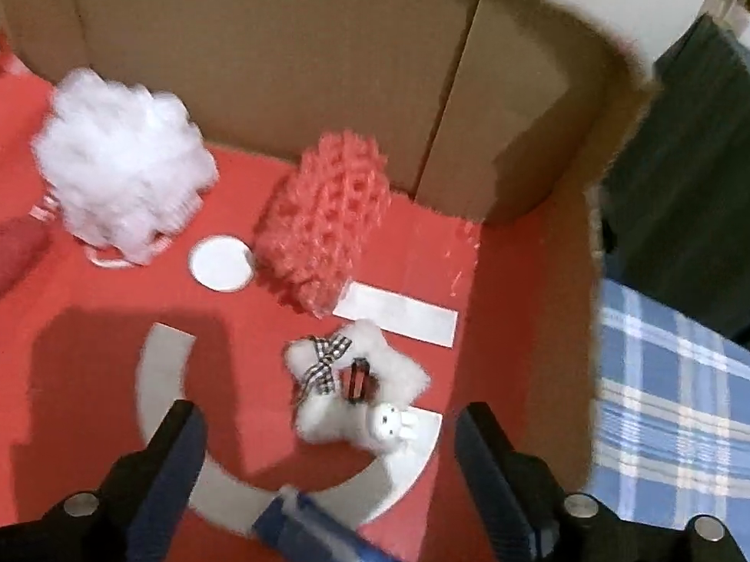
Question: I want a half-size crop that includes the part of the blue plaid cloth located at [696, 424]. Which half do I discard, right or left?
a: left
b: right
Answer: a

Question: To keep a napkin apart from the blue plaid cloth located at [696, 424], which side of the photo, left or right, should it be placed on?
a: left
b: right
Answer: a

